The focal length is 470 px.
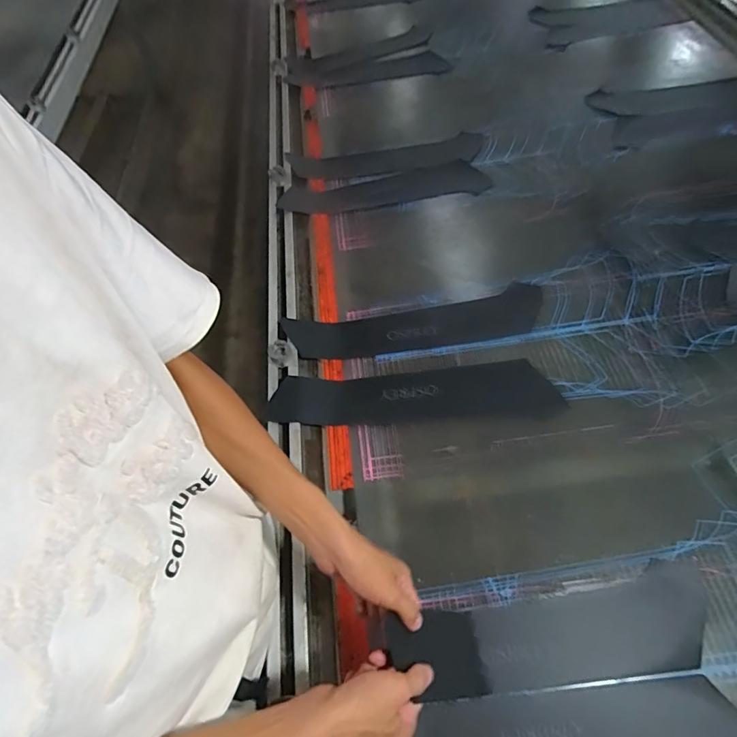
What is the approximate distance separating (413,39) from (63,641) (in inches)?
60.31

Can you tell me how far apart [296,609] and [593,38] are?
1638 mm

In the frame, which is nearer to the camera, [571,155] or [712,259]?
[712,259]

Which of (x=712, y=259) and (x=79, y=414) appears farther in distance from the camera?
(x=712, y=259)

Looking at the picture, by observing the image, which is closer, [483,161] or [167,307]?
[167,307]

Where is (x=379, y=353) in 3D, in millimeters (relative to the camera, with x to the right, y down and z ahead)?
(18, -26, 803)

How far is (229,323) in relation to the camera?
6.350ft

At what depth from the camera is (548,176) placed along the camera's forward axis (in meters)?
1.03

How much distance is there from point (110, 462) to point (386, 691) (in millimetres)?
298

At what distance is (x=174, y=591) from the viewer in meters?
0.36

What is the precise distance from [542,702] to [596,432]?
35.9 cm

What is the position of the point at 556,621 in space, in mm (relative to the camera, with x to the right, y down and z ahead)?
(231, 310, 573)

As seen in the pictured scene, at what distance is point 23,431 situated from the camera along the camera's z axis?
0.807 feet

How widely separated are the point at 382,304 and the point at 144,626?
0.63 m

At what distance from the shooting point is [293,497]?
458mm

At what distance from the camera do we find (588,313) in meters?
0.81

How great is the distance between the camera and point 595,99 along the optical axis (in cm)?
116.1

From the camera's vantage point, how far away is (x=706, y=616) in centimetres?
56.9

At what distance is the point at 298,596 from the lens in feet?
1.92

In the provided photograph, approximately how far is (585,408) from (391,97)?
1010 millimetres

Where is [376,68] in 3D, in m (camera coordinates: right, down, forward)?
(0.022, -0.845, 1.316)

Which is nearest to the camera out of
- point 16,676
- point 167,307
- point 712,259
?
point 16,676

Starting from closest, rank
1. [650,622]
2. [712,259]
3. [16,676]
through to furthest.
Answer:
[16,676] → [650,622] → [712,259]
